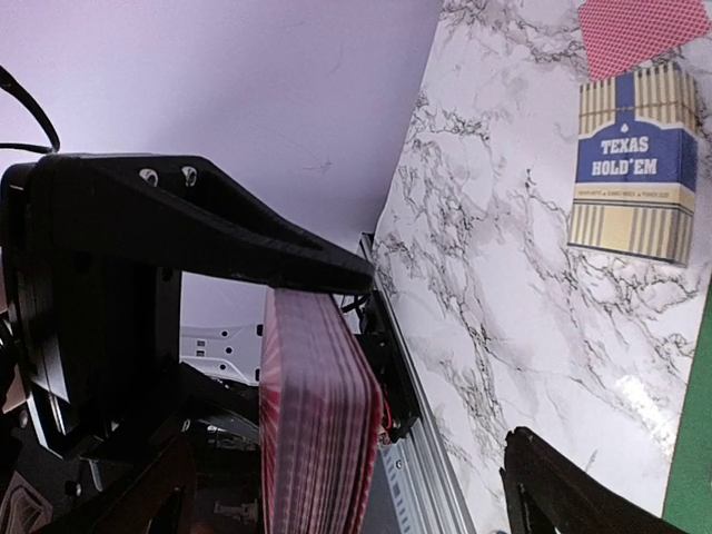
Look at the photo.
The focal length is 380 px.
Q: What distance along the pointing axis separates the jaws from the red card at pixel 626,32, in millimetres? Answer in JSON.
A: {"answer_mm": 126}
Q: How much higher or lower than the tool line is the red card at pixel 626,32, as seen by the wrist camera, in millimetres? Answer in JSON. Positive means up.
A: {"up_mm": 140}
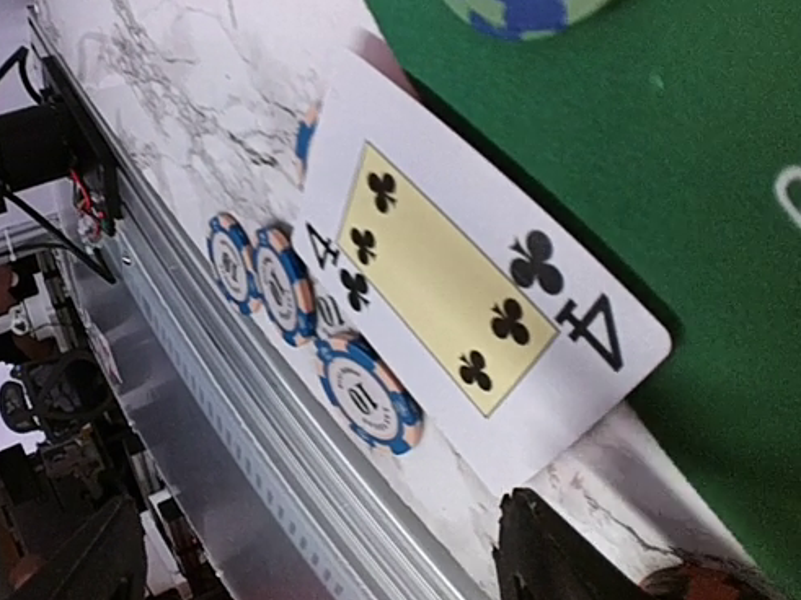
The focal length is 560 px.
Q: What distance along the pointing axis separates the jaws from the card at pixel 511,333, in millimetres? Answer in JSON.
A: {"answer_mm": 20}
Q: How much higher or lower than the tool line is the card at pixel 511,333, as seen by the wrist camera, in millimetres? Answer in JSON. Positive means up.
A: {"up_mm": 29}
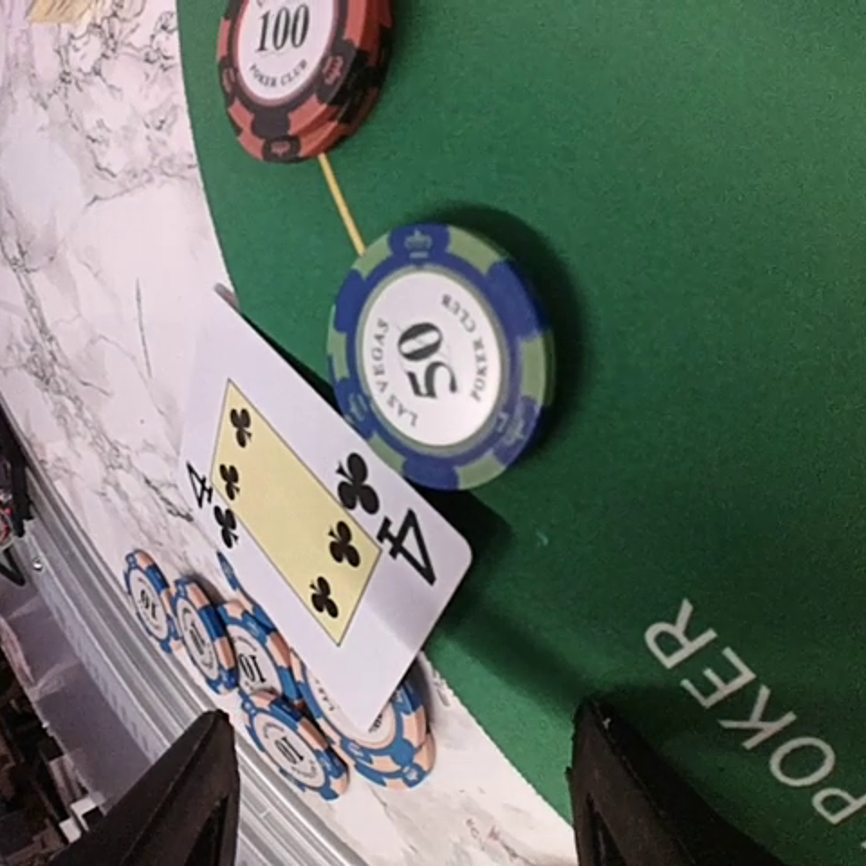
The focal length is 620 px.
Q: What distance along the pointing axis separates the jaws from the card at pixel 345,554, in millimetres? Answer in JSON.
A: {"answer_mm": 35}
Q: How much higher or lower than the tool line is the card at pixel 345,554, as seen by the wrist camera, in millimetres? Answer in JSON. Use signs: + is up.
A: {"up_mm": 13}
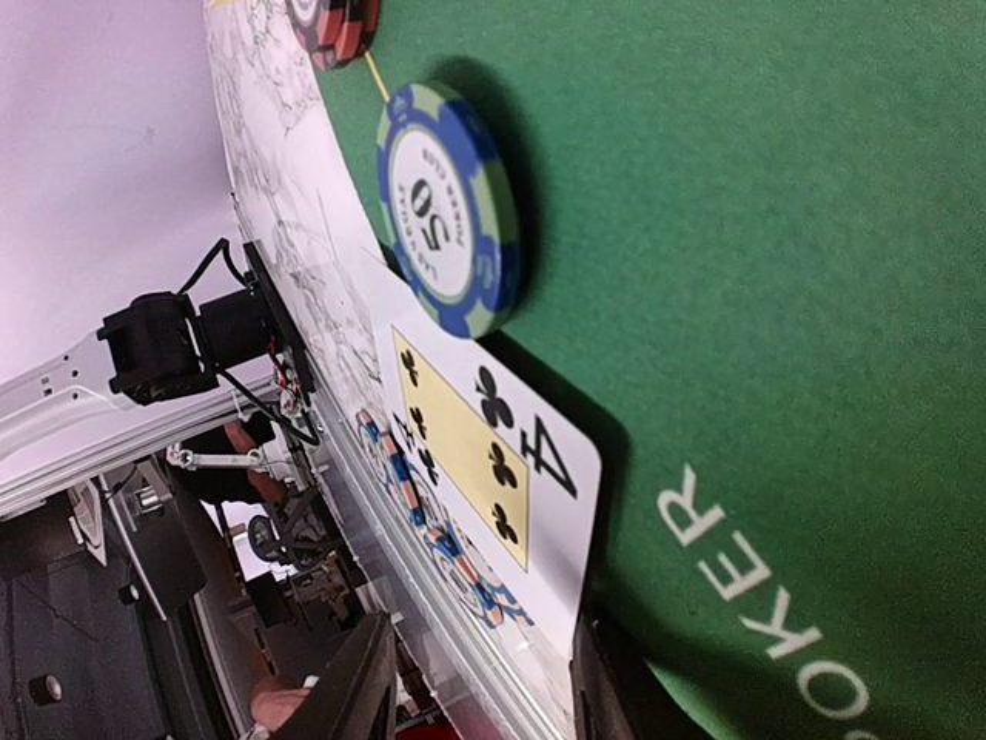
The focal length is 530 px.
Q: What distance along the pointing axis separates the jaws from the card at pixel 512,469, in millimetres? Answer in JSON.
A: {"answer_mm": 14}
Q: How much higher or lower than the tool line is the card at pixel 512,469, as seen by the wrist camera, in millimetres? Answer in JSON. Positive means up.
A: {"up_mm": 31}
